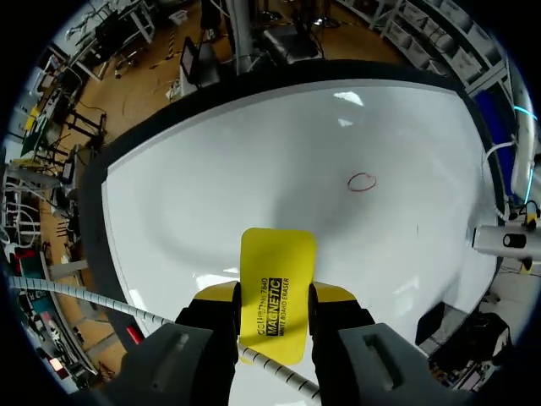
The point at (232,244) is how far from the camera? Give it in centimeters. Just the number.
19.0

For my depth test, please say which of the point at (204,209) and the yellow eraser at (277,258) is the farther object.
point at (204,209)

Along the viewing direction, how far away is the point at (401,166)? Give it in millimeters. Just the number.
196

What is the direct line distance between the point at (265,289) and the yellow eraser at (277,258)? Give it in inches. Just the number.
0.8

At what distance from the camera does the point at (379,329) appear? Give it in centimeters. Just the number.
4.8

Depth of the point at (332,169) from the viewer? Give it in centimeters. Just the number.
19.6

